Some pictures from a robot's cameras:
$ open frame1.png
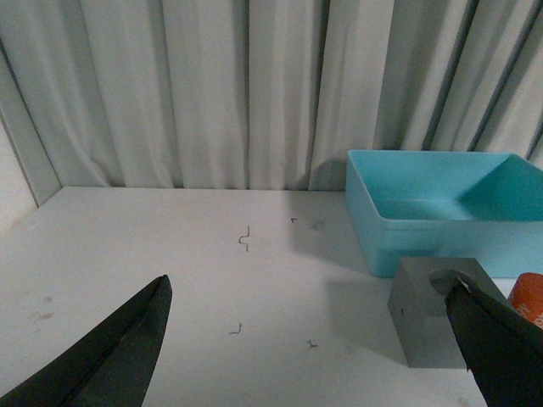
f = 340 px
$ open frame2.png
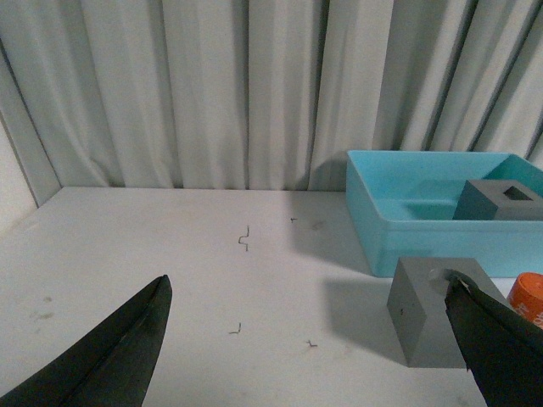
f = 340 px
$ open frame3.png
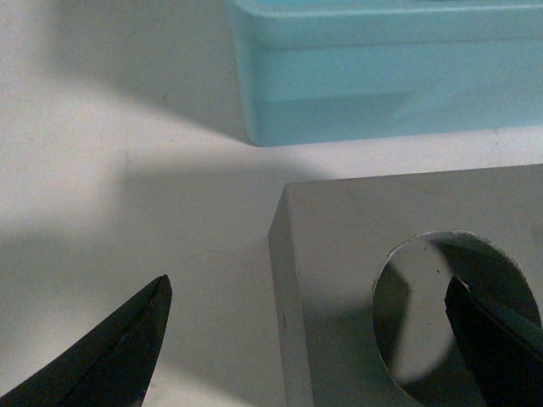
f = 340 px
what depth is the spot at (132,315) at 8.0 centimeters
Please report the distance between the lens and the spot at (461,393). 9.3 centimeters
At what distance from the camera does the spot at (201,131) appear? 19.3 centimeters
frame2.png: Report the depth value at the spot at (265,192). 68.6 centimeters
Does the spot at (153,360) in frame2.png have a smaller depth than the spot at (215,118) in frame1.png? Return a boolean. true
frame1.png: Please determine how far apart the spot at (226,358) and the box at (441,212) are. 47.5 centimeters
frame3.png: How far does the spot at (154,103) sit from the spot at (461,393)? 19.4 centimeters
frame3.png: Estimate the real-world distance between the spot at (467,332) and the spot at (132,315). 8.7 centimeters
